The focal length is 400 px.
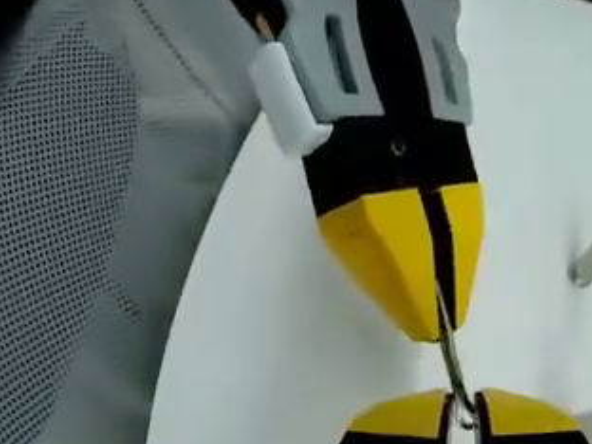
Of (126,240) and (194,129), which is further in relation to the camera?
(194,129)

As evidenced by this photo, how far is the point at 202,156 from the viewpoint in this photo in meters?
0.325

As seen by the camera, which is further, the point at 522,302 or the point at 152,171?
the point at 152,171

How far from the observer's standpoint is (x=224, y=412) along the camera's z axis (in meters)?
0.195

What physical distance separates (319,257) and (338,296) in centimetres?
2.7

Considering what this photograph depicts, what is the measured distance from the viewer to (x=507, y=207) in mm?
229

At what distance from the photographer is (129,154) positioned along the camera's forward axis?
279mm

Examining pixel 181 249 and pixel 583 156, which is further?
pixel 181 249

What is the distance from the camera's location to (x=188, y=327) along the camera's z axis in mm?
224

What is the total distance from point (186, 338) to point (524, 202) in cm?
22.6

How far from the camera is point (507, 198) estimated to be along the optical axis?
23.2 cm

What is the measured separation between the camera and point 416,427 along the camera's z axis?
0.270 ft

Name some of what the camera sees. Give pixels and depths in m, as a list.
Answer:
- thin cotter pin (454, 359): 0.109 m

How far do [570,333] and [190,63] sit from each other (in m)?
0.325

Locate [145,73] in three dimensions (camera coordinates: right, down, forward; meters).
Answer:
(-0.121, -0.105, 0.273)

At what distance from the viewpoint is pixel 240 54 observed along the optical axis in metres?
0.317

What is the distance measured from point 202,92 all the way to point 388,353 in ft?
0.793

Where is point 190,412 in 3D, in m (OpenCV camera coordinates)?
(-0.065, 0.099, 0.197)
